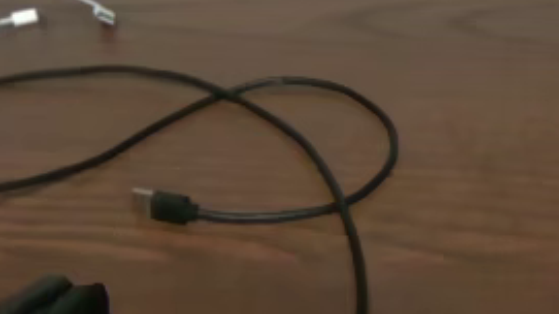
Determine whether the spot at (351, 263) is positioned farther from the camera than the spot at (293, 164). Reply YES or NO.

NO

Estimate the camera's range to the spot at (514, 263). Reply in plain English.

313 mm, roughly.

Depth comparison between the spot at (314, 186) and the spot at (219, 83): which is farther? Reply in plain English.

The spot at (219, 83).

Quick one: depth of the spot at (19, 145)? Reply in plain English.

That's 426 mm.

What distance separates the spot at (34, 240) from the camera? Reply in plain English.

Close to 361 mm.

